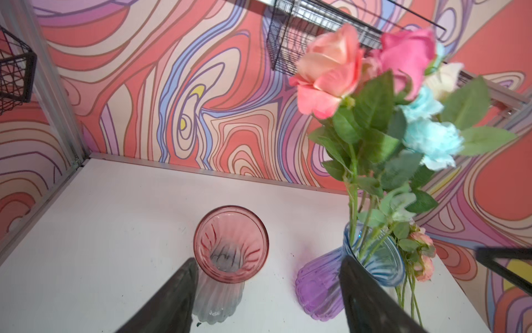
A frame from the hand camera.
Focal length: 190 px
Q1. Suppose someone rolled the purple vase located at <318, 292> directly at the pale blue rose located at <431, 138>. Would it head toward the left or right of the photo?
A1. right

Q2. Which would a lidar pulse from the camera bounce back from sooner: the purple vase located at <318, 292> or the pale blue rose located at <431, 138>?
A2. the pale blue rose

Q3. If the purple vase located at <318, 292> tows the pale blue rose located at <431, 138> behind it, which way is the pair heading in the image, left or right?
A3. left

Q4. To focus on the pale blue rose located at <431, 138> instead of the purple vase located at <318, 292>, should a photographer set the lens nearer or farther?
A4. nearer

